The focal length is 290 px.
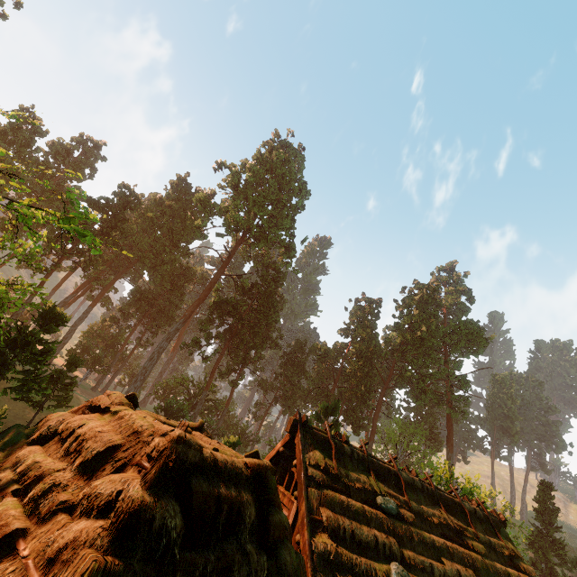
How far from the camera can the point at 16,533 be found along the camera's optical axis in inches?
149

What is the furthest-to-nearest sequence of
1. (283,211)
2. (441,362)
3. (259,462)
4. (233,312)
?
1. (441,362)
2. (283,211)
3. (233,312)
4. (259,462)

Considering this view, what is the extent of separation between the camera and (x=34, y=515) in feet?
13.2

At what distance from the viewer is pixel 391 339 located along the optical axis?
60.8m

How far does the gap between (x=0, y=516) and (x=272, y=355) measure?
72.0m

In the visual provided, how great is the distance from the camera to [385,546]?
359 inches

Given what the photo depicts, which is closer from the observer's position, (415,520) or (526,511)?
(415,520)

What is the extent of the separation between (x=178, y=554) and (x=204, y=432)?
13.7 ft

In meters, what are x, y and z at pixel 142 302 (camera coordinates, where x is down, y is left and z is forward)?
(2.36, 24.62, 48.78)

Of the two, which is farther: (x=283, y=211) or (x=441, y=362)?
(x=441, y=362)

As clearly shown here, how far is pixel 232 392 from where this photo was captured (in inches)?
1789

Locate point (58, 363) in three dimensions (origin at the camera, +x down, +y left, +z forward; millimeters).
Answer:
(12150, 37177, 46562)

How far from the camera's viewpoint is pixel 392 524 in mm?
10008

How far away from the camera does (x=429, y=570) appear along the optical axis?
31.2 feet

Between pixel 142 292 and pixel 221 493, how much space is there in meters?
45.1

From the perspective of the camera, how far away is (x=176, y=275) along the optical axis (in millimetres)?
50375

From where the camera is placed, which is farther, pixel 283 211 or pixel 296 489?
pixel 283 211

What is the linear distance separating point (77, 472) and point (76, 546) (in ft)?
5.05

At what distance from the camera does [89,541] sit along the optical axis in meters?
3.42

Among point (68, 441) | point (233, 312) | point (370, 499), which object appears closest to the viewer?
point (68, 441)

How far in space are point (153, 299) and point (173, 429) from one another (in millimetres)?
48313

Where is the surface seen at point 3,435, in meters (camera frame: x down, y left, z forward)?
(3.02, 5.88, 5.95)

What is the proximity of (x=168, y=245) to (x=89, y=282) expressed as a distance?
1284cm
